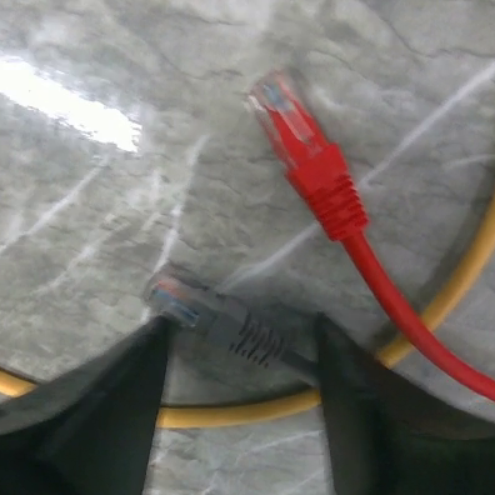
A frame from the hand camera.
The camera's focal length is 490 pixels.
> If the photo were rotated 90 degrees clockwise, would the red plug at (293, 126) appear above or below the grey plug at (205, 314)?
below
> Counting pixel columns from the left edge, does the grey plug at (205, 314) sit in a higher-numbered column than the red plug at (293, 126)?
no
